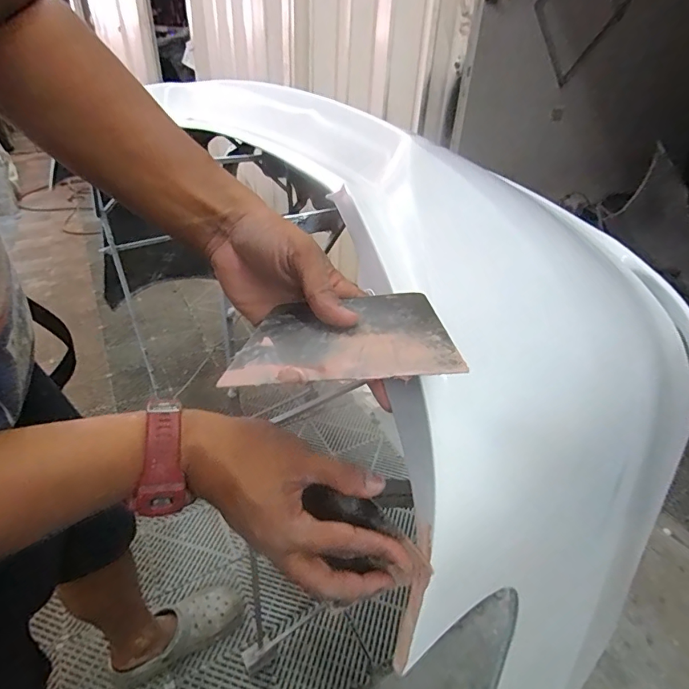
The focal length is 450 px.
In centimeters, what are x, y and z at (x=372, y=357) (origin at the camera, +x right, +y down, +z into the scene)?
(1.7, 0.8, 27.3)

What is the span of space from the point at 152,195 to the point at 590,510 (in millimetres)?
598

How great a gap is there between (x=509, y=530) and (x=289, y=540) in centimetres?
43.7

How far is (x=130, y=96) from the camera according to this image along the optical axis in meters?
0.345

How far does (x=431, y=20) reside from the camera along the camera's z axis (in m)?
1.488

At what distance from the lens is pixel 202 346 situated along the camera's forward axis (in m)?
1.967

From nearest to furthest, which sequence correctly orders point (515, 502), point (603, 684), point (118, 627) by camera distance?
point (515, 502) → point (118, 627) → point (603, 684)

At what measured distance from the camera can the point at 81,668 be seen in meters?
0.939

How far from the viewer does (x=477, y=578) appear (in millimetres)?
638

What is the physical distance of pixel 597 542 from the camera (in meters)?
0.548

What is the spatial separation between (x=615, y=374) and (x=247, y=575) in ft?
3.281

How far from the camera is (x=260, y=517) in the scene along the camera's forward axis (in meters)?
0.294

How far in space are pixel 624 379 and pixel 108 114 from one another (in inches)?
22.91

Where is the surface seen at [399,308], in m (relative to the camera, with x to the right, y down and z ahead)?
(0.039, -0.025, 0.318)

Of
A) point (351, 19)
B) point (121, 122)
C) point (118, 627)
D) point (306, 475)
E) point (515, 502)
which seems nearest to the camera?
point (306, 475)

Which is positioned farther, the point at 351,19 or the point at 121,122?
the point at 351,19

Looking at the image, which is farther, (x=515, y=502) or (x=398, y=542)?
(x=515, y=502)

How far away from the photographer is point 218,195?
0.347 metres

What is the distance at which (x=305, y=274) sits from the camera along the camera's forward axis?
309 mm

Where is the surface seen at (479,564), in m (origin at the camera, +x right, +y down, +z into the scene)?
(0.192, 0.313, 0.639)

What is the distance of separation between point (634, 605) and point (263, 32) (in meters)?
2.846

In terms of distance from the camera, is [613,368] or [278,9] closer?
[613,368]

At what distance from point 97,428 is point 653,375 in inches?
21.35
